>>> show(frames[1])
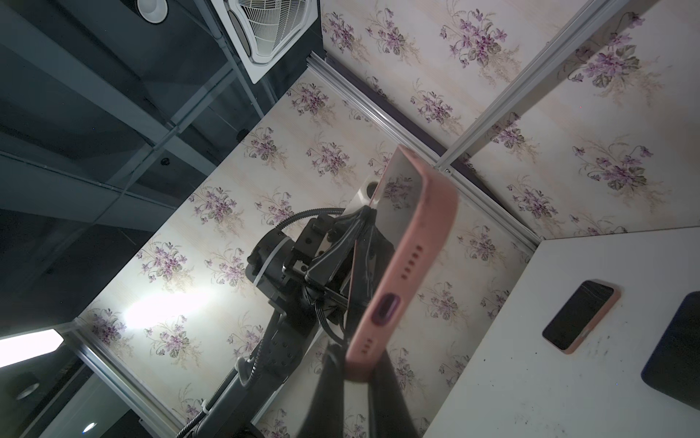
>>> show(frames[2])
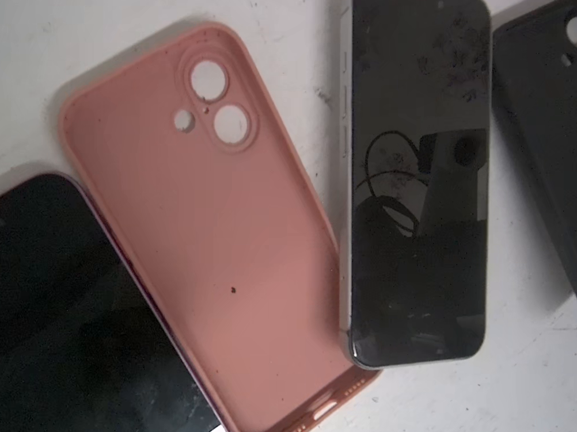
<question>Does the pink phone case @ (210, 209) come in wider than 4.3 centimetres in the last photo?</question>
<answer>Yes.</answer>
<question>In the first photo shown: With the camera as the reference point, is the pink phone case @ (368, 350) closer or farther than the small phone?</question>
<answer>Closer.</answer>
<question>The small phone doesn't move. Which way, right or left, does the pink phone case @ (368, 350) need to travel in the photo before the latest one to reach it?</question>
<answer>Right.</answer>
